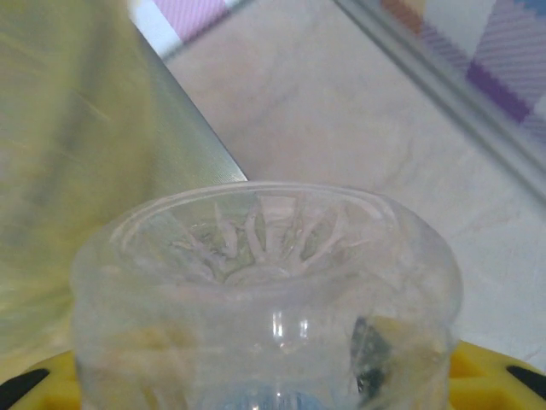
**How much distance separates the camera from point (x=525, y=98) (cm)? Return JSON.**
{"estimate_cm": 34.8}

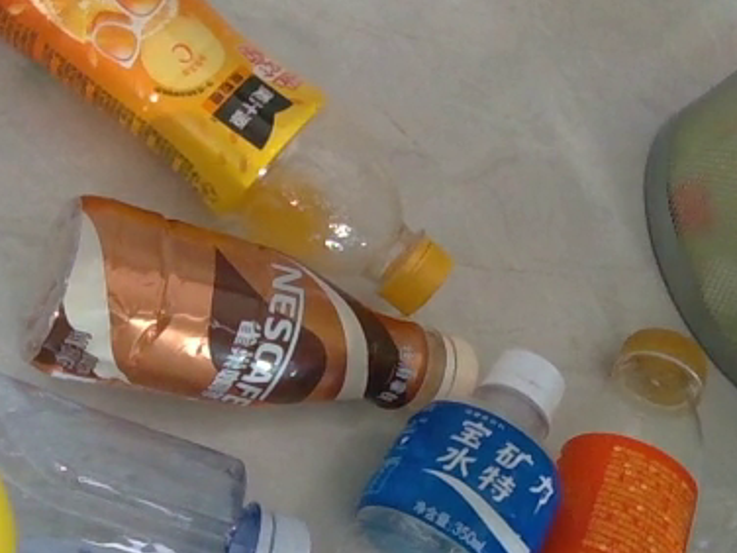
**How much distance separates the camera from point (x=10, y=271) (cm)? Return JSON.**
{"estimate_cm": 27.7}

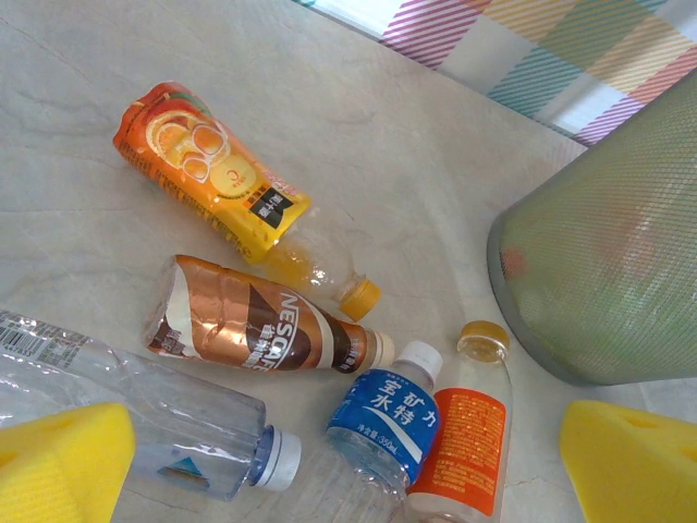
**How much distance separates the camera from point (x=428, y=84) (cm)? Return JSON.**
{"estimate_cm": 51.8}

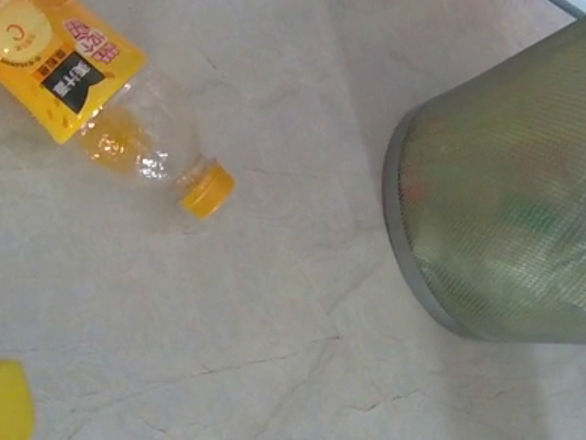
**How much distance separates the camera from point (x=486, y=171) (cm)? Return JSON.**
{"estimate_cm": 38.5}

